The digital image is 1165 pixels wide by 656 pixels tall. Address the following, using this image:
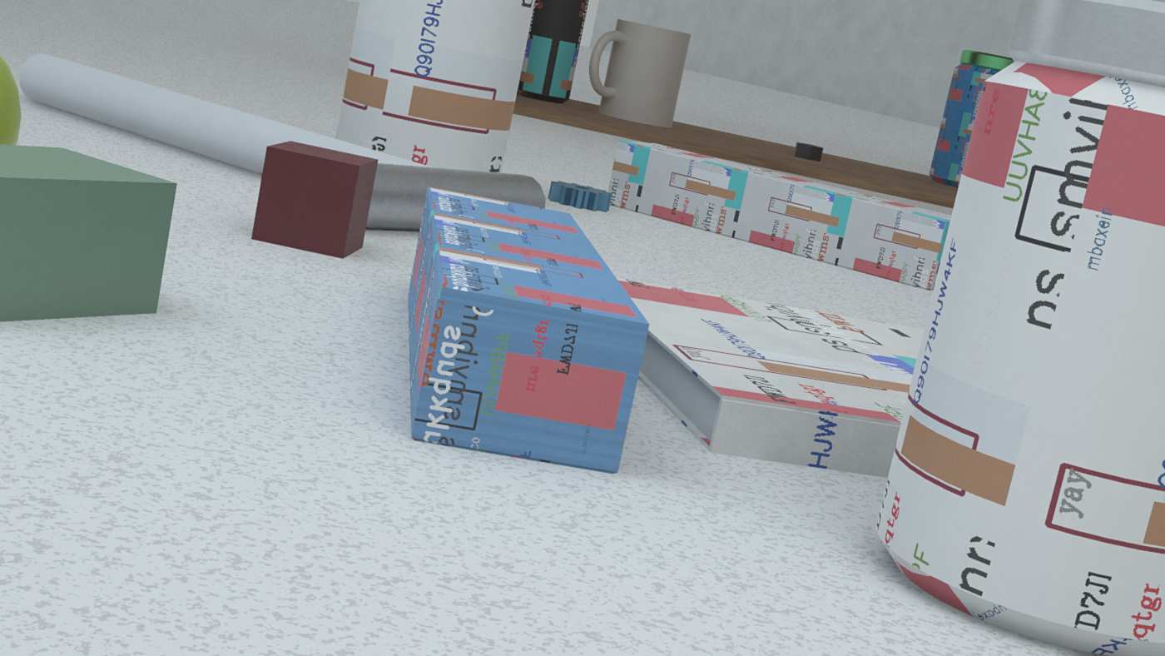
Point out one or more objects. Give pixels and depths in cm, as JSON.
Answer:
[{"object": "hammer", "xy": [251, 138], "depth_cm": 76.1}, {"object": "gear", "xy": [579, 196], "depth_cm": 90.3}]

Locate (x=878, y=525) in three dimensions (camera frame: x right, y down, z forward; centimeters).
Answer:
(6.3, 4.2, 36.0)

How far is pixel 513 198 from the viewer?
727 millimetres

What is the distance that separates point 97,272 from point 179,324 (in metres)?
0.03

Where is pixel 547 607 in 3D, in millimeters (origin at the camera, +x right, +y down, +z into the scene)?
(-6, 48, 292)

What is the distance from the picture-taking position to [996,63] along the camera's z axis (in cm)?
166.9

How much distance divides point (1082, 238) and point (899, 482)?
66 mm

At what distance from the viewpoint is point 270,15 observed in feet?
9.05

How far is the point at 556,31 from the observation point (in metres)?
1.70

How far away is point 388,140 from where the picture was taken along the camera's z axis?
2.601 ft

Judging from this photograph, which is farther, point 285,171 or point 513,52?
point 513,52

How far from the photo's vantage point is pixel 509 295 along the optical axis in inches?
14.79

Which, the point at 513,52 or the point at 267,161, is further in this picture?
the point at 513,52

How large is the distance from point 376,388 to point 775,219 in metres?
0.51

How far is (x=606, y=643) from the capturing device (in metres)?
0.28

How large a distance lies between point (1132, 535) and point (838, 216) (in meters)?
0.57

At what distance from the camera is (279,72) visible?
1.48 m
